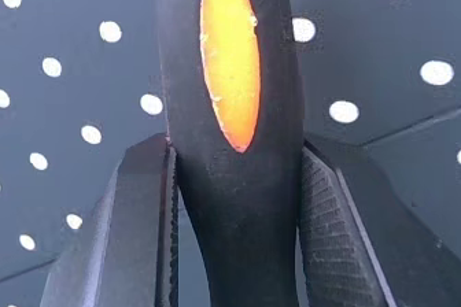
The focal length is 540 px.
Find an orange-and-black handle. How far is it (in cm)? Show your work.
Pixel: (231, 139)
Endpoints: (175, 147), (302, 133)
Size in pixels = √((302 − 175)² + (147 − 133)²) = 128 px
Physical size ≈ 2.0 cm
Depth = focal length × physical size ÷ size in pixels = 540 × 2.0 ÷ 128 = 8.4 cm
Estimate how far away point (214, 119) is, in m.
0.084
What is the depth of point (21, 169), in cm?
18.3
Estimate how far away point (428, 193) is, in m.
0.142
